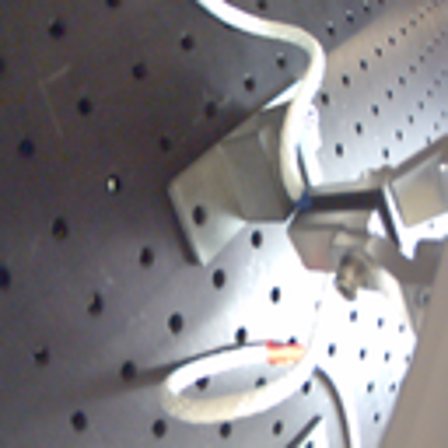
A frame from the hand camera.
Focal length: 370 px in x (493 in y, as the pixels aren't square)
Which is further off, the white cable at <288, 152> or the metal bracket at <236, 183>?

metal bracket

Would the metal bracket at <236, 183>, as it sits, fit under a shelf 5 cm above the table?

Yes

